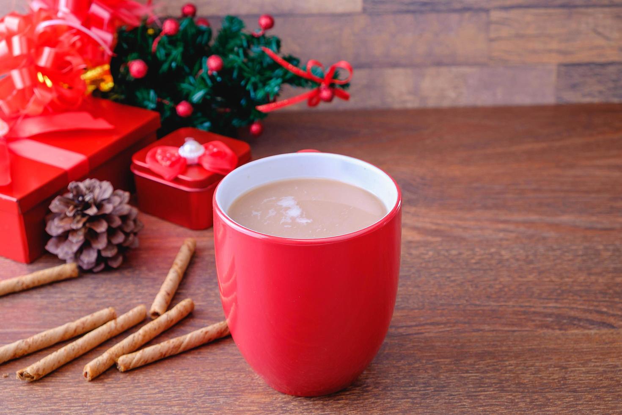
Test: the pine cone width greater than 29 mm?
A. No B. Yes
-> B. Yes
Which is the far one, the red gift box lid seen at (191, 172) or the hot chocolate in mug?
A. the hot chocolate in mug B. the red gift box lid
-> B. the red gift box lid
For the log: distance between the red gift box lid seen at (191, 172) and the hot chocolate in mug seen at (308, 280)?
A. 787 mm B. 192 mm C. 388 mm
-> B. 192 mm
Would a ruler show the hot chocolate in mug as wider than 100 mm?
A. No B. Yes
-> A. No
